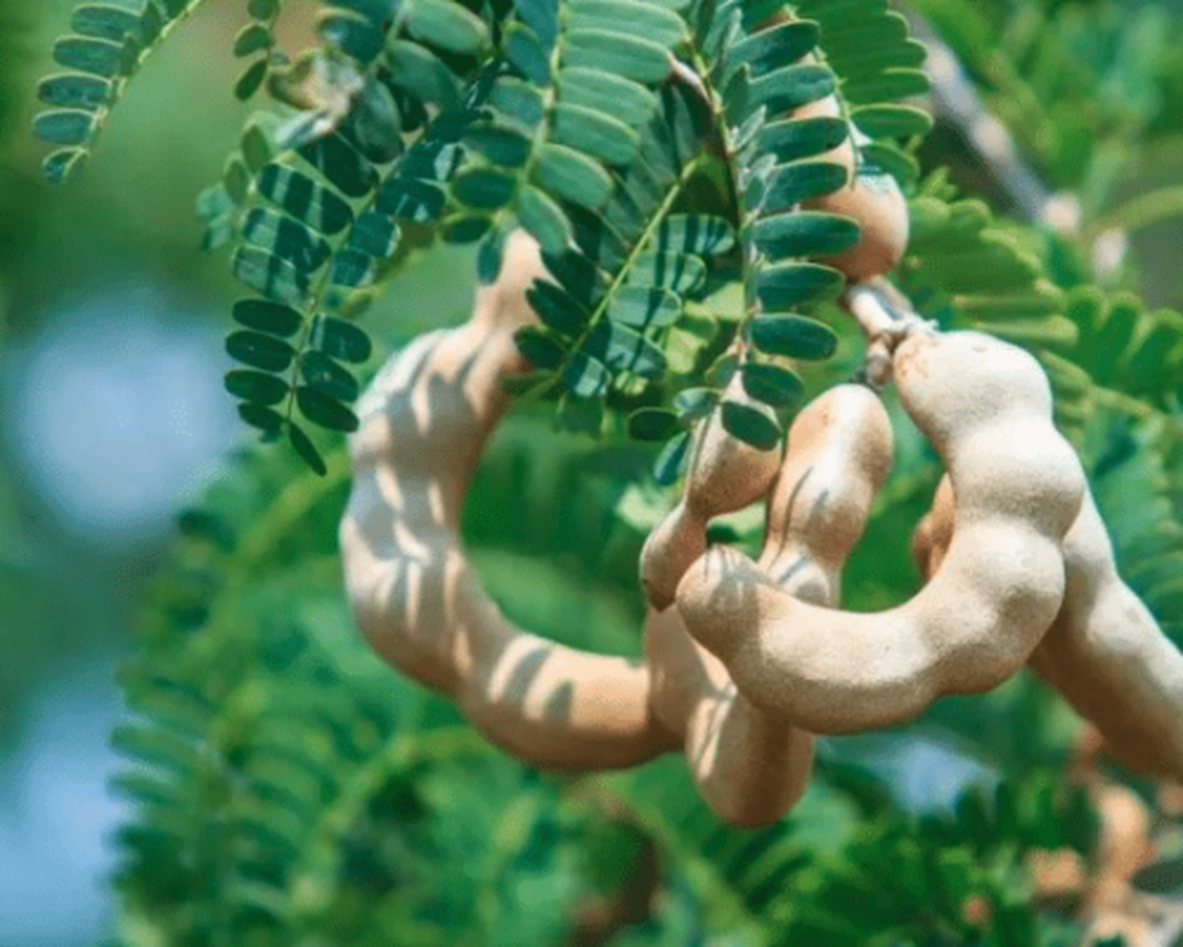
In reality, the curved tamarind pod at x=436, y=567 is 2.3 cm wide.
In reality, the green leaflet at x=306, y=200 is 0.7 cm wide.
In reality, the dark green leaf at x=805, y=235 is 0.7 cm wide.
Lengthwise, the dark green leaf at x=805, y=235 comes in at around 1.8 cm.
